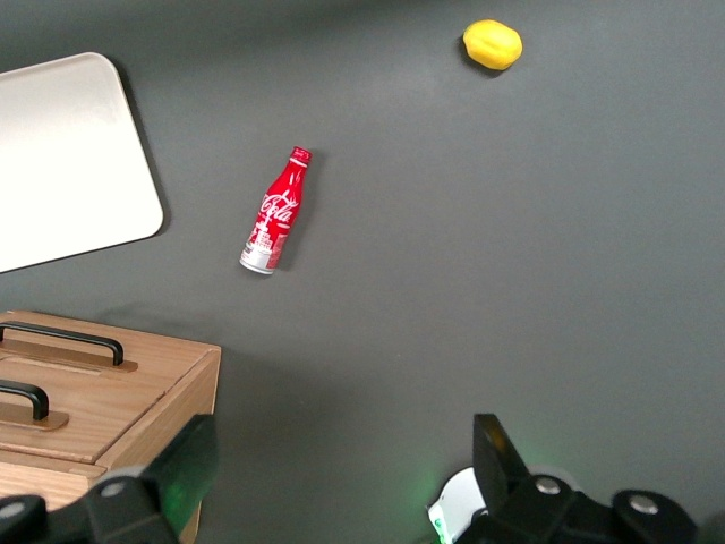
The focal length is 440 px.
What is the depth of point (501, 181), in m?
0.637
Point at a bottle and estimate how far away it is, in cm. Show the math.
Location: (275, 212)
Edge pixels: (254, 271), (303, 148)
Size in the image = √((303 - 254)² + (271 - 148)²) = 132 px
Actual size ≈ 18.7 cm
Distance = focal length × actual size / size in the image = 440 × 18.7 / 132 = 62.3 cm
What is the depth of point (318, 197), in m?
0.639
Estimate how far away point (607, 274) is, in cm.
66.3
